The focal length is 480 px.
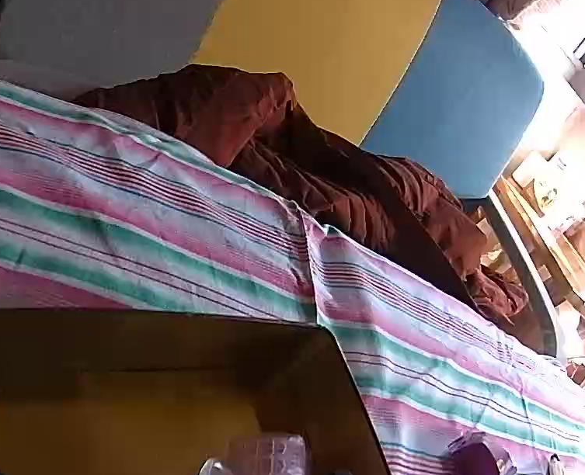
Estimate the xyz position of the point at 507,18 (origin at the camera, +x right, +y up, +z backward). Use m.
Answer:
(0.557, 0.556, -1.012)

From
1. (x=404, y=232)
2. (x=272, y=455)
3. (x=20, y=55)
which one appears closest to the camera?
(x=272, y=455)

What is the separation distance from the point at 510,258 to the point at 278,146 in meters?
0.699

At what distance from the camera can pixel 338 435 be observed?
0.832ft

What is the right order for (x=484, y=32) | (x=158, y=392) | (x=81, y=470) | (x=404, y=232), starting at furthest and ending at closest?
(x=484, y=32) → (x=404, y=232) → (x=158, y=392) → (x=81, y=470)

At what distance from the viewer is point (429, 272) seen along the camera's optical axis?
1.994 feet

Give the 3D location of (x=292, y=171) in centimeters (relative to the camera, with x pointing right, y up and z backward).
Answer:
(0.2, 7.5, -54.6)

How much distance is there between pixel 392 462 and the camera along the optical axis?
305 millimetres

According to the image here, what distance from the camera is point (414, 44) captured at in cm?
91.0

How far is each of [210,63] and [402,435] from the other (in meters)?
0.741

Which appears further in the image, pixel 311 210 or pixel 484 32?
pixel 484 32

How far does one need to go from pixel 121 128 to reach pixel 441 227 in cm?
43.9

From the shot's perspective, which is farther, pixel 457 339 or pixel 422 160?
pixel 422 160

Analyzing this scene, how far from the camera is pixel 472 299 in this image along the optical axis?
622mm

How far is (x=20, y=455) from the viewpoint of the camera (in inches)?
6.82

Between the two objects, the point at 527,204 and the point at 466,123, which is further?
the point at 527,204

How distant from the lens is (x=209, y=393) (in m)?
0.258

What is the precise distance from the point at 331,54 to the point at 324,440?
79.0cm

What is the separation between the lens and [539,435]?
0.504 metres

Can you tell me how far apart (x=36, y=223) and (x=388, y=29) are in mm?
819

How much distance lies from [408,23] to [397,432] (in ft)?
2.683

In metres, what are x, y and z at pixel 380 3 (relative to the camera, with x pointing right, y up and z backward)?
(0.196, 0.462, -0.856)

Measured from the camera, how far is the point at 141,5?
2.529ft
